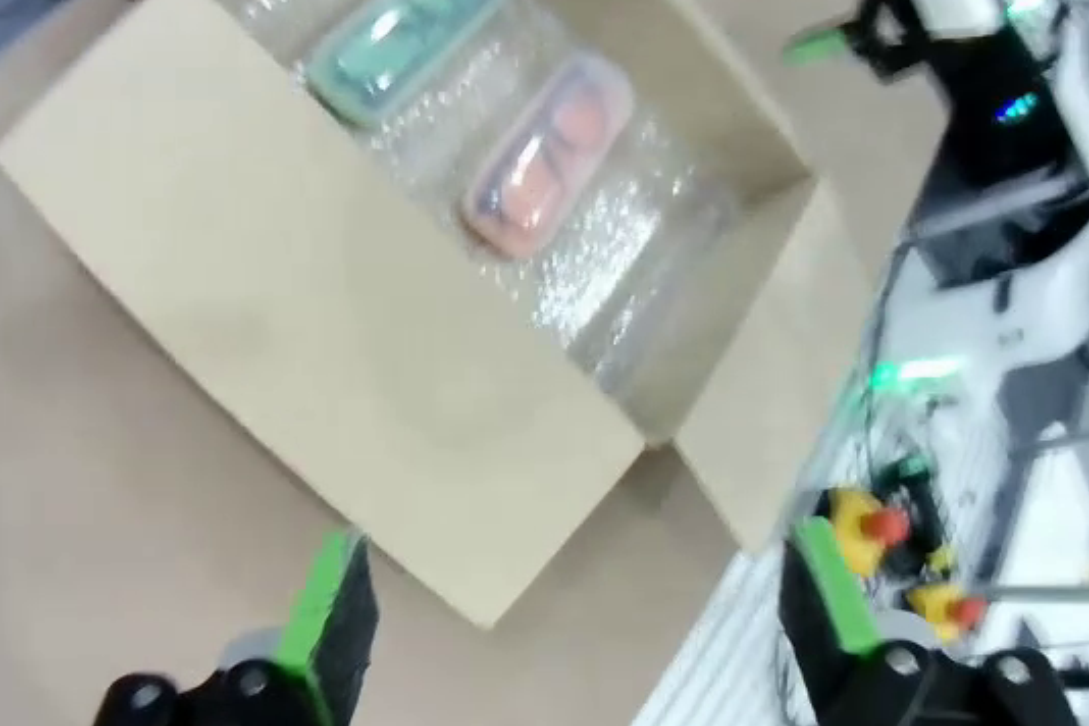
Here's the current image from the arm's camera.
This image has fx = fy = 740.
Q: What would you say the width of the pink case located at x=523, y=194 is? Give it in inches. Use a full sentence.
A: The real width of the pink case located at x=523, y=194 is roughly 2.4 inches.
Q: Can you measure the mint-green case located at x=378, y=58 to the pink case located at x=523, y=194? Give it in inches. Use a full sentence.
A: A straight line from the mint-green case located at x=378, y=58 to the pink case located at x=523, y=194 would be 5.1 inches long.
